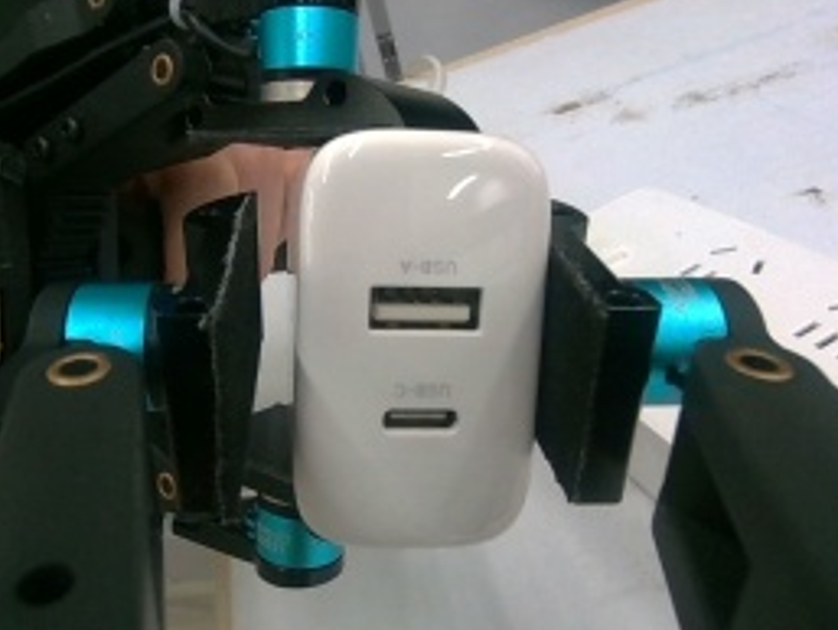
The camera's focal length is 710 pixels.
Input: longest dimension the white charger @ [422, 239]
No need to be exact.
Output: 5 centimeters
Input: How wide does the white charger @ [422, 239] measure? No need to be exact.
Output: 3 centimeters
